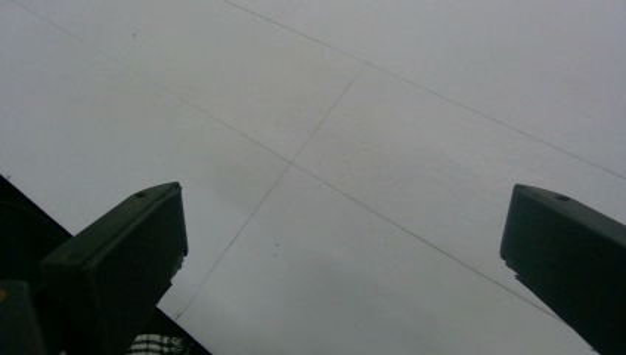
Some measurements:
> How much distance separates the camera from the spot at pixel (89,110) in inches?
9.0 inches
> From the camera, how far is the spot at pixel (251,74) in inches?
9.1 inches
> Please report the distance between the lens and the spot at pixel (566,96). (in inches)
8.1 inches
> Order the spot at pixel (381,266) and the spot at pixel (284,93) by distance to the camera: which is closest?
the spot at pixel (381,266)
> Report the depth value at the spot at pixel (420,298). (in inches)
6.6 inches
